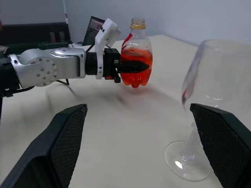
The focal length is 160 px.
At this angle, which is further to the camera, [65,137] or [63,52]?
[63,52]

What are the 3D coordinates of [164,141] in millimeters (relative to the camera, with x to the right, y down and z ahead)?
(69, 83, 262)

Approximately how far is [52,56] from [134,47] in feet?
0.526

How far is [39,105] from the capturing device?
33.6 centimetres

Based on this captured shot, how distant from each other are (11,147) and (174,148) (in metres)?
0.267

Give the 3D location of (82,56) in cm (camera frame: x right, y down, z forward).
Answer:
(-8.1, -7.2, 30.2)

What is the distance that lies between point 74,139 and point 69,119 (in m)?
0.012

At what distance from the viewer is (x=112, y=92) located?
379 millimetres

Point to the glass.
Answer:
[213,98]

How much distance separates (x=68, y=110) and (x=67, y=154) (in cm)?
2.4

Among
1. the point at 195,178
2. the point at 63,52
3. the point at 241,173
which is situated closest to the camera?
the point at 241,173

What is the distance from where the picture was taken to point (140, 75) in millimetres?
358

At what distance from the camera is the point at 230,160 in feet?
0.217

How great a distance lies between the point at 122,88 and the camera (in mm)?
396

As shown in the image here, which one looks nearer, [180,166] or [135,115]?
[180,166]

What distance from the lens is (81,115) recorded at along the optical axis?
9.3 cm

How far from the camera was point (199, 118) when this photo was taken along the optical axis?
9.3 centimetres

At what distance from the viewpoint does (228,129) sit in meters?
0.067
